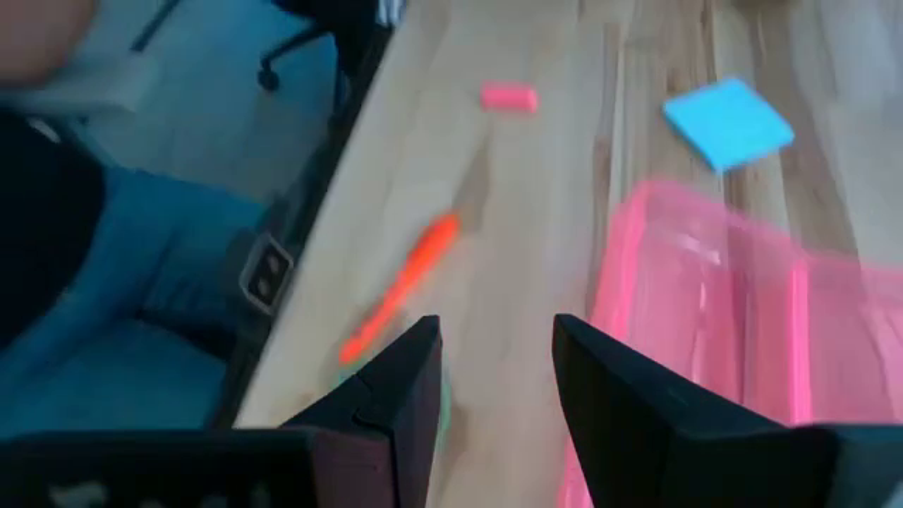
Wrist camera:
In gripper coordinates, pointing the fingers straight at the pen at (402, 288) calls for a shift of 5.1cm to the left and 8.5cm down.
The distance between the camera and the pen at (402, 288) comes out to 33.5cm.
